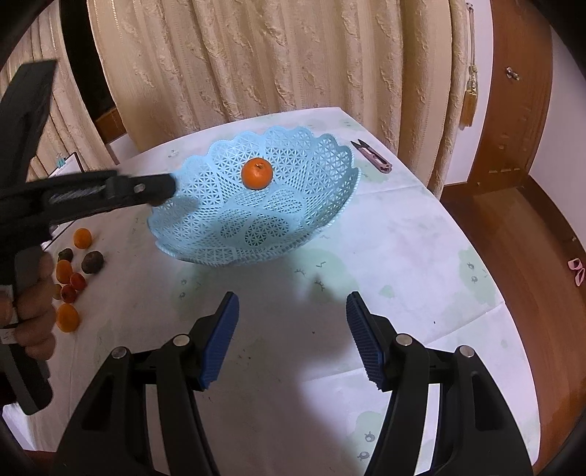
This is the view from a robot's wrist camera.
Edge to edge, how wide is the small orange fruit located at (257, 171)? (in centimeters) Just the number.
3.8

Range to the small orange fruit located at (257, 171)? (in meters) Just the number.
0.251

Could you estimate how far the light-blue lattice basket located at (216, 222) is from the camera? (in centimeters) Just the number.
24.7

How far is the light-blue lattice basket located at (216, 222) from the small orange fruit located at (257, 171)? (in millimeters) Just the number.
75

